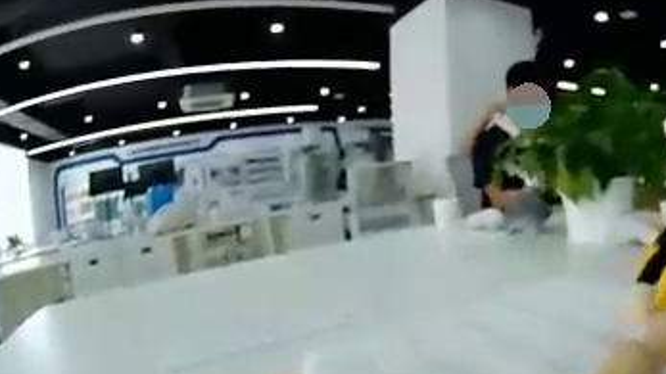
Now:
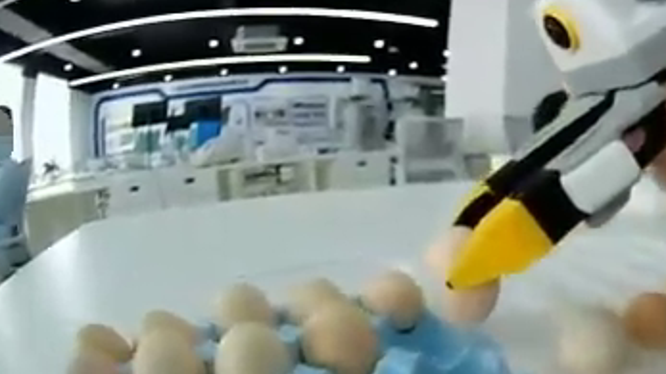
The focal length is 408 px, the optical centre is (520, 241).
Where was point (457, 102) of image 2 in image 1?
[406, 144]
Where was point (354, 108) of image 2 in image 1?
[305, 159]
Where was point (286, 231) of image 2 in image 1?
[222, 310]
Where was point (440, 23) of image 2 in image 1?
[382, 65]
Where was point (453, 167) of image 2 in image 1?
[408, 212]
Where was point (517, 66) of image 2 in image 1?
[456, 102]
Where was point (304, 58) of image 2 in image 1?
[252, 112]
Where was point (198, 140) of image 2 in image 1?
[154, 206]
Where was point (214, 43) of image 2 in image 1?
[162, 104]
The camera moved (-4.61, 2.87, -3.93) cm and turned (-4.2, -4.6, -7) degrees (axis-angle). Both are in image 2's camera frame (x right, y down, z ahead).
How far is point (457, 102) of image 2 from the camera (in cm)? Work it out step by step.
In image 1: (406, 144)
Lens distortion: too large to triangulate
Depth ≈ 389.6 cm
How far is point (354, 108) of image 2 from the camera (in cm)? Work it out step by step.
In image 1: (305, 159)
Lens distortion: too large to triangulate
Depth ≈ 321.5 cm
